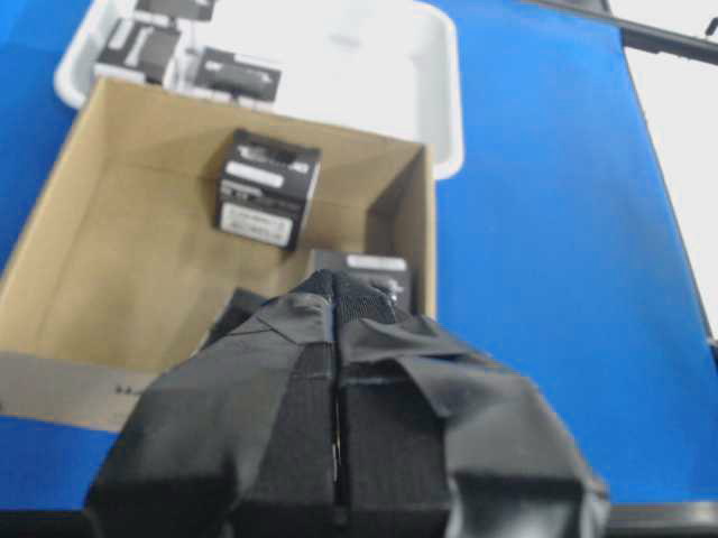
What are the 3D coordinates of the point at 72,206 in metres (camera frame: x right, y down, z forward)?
(-0.152, -0.032, 0.397)

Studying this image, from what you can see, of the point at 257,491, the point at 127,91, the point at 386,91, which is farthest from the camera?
the point at 386,91

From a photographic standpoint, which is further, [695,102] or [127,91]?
[695,102]

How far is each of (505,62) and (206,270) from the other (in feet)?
1.202

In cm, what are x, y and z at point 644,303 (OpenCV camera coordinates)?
(20.3, 2.6, 48.4)

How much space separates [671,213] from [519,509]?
548 mm

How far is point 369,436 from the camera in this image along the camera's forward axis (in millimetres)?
76

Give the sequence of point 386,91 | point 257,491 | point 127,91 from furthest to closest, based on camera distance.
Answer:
point 386,91, point 127,91, point 257,491

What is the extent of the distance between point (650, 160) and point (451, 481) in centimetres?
58.9

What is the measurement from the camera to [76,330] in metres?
0.375

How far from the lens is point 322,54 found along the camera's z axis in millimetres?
587

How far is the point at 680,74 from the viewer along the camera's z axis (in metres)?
0.736

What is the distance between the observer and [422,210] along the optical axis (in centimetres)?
40.5

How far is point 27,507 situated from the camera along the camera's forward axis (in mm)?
316

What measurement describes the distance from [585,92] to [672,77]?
15.4 cm

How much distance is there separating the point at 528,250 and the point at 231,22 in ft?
1.002

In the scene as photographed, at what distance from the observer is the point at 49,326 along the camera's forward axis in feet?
1.221

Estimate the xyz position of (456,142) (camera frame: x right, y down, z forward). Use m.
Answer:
(0.077, -0.085, 0.499)

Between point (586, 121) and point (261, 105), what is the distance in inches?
11.44

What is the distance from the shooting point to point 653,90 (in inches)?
27.71

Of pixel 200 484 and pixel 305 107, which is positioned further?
pixel 305 107

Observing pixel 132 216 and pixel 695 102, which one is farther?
pixel 695 102

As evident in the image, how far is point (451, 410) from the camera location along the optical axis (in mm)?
76
